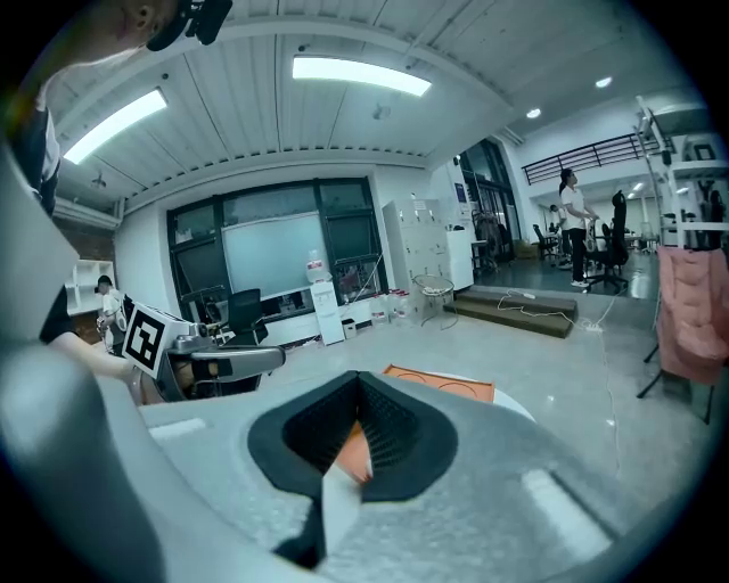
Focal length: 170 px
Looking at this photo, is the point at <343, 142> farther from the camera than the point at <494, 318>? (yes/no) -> yes
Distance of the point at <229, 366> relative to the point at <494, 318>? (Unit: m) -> 2.58 m
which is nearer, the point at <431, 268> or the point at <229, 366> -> the point at <229, 366>
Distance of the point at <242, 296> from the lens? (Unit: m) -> 2.02 m
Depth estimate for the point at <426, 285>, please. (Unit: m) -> 2.55 m
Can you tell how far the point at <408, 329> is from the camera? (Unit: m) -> 2.37 m
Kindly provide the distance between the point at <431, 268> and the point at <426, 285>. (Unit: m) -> 0.30 m
